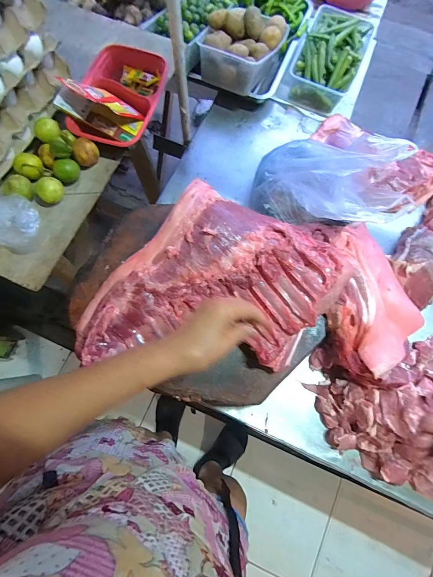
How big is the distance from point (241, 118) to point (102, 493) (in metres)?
0.829

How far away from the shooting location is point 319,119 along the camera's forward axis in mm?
808

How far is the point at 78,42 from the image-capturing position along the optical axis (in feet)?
2.170

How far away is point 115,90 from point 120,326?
0.443m

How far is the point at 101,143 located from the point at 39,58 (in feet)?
0.492

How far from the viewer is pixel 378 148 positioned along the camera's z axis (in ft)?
1.891

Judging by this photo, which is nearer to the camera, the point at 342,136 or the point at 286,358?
the point at 286,358

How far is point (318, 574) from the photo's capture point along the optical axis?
1.108 m

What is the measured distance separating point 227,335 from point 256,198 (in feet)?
1.371

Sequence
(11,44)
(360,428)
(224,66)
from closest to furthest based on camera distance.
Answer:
(11,44)
(360,428)
(224,66)

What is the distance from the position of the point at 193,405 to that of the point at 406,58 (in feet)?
7.656

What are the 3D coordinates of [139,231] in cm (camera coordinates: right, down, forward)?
(-15.2, -11.3, 61.9)

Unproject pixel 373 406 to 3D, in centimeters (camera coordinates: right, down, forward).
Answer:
(28.4, 21.5, 56.7)

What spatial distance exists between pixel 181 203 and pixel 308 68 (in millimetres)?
550

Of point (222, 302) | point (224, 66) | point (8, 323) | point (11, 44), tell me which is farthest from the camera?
point (8, 323)

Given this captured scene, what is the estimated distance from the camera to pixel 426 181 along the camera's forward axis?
0.714 meters

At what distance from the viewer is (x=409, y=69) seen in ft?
6.064

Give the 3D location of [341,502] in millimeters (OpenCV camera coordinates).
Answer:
(723, 1235, 1805)

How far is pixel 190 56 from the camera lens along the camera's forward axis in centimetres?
72.5

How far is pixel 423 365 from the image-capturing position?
642 millimetres

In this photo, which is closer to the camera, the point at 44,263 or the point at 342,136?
the point at 44,263

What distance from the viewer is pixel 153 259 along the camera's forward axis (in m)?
0.535
